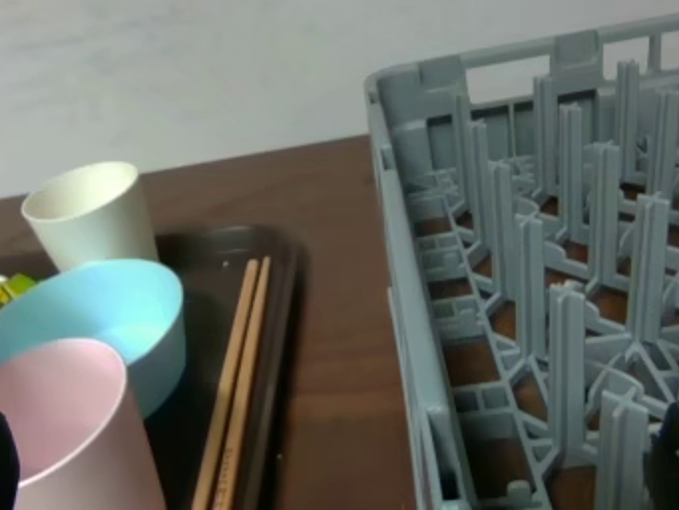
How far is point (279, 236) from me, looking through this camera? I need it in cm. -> Point (279, 236) sits about 46.8 cm away.
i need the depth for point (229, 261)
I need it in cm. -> Approximately 45.8 cm.
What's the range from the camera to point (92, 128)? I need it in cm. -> Somewhere near 60.8 cm.
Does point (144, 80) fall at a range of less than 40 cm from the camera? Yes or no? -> no
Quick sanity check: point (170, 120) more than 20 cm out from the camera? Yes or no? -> yes
